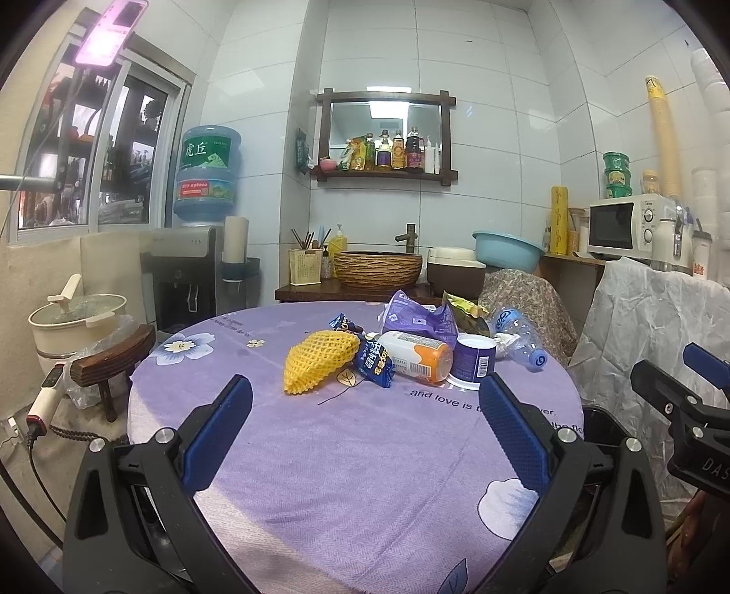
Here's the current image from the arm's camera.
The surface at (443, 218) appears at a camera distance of 55 inches.
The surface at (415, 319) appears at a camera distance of 18 inches.
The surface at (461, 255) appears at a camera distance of 38 inches.
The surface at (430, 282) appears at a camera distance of 41 inches.
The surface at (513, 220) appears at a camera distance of 54 inches.
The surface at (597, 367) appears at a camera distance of 28 inches.
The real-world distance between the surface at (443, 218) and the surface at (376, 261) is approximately 23 inches.
